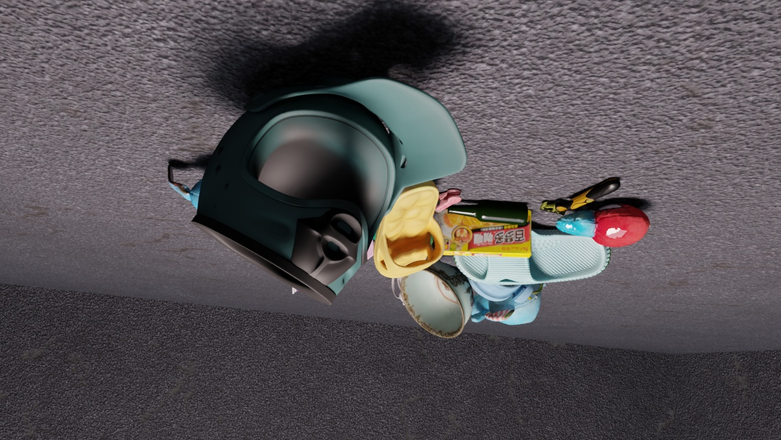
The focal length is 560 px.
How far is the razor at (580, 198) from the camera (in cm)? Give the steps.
Edge pixels: (541, 210), (620, 182)
Physical size across the view ~ 12.0 cm
Apparent size = sqrt((620 - 541)**2 + (210 - 182)**2) = 84 px
Depth = focal length * physical size / apparent size = 560 * 12.0 / 84 = 80.0 cm
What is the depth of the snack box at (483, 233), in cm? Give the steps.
Edge pixels: (442, 233), (530, 236)
Physical size across the view ~ 14.4 cm
Apparent size = sqrt((530 - 442)**2 + (236 - 233)**2) = 88 px
Depth = focal length * physical size / apparent size = 560 * 14.4 / 88 = 91.6 cm
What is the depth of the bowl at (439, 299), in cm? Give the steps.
Edge pixels: (440, 261), (440, 337)
Physical size across the view ~ 15.4 cm
Apparent size = 337 - 261 = 76 px
Depth = focal length * physical size / apparent size = 560 * 15.4 / 76 = 113.5 cm
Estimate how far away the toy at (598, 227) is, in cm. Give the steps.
Edge pixels: (556, 225), (649, 225)
Physical size across the view ~ 14.1 cm
Apparent size = 649 - 556 = 93 px
Depth = focal length * physical size / apparent size = 560 * 14.1 / 93 = 84.9 cm
